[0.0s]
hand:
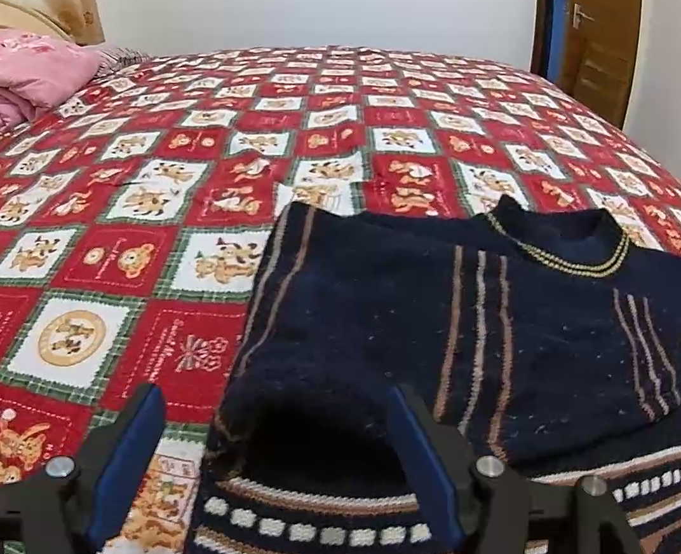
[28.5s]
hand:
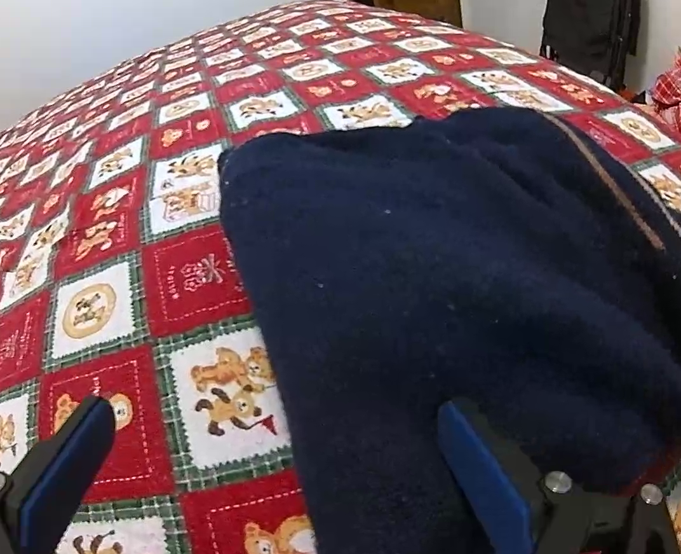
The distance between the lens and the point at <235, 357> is 19.0 centimetres.
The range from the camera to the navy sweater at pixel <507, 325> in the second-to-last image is 22.0 centimetres.
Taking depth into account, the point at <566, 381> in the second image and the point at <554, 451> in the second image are 2.8 centimetres apart.
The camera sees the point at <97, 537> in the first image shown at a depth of 4.9 centimetres.
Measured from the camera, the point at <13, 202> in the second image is 40.4 centimetres away.
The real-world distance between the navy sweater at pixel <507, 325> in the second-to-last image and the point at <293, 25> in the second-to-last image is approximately 195.6 centimetres.
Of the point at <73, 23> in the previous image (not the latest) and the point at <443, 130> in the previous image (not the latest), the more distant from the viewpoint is the point at <73, 23> in the previous image (not the latest).
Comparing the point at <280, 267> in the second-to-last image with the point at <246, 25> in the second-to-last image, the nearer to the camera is the point at <280, 267> in the second-to-last image.
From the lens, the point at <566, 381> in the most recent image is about 13.0 centimetres away.
